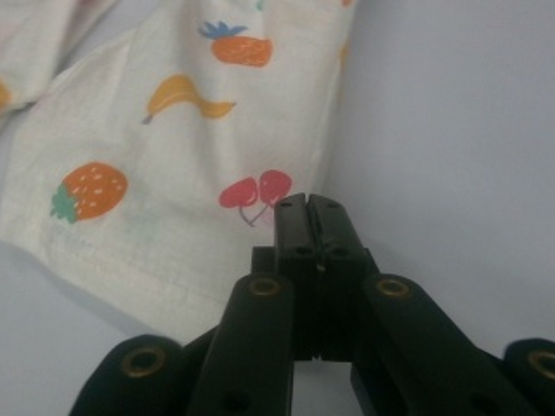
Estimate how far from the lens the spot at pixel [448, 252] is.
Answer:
The estimated depth of the spot at pixel [448, 252] from the camera is 14.0 cm.
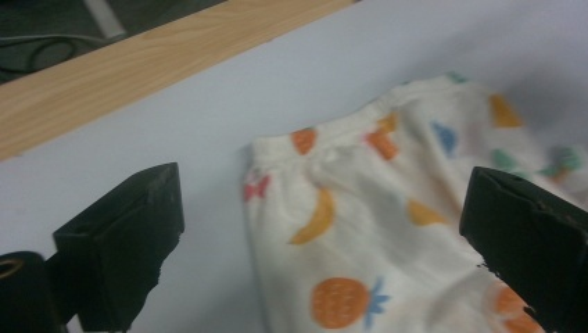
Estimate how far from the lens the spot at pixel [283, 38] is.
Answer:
The estimated depth of the spot at pixel [283, 38] from the camera is 26.1 cm.
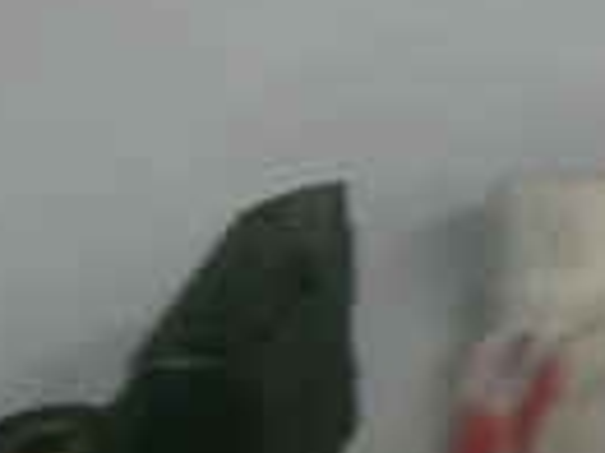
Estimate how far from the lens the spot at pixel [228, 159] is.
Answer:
The estimated depth of the spot at pixel [228, 159] from the camera is 15.8 cm.
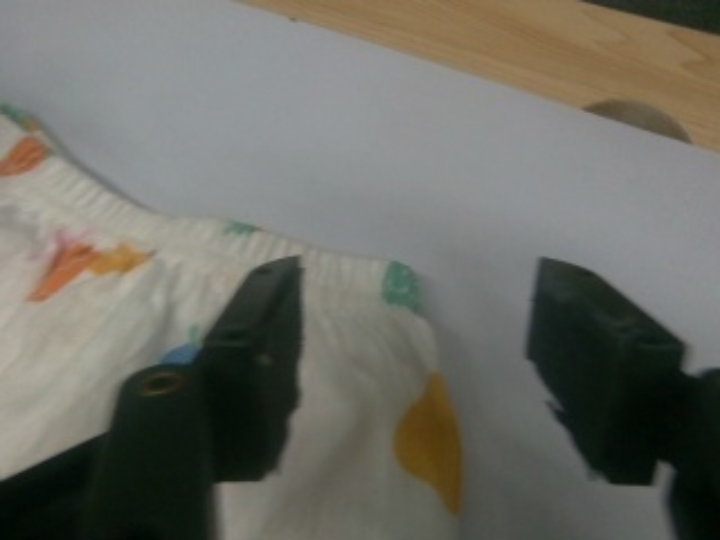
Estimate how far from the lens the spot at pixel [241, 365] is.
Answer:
The estimated depth of the spot at pixel [241, 365] from the camera is 7.0 cm.
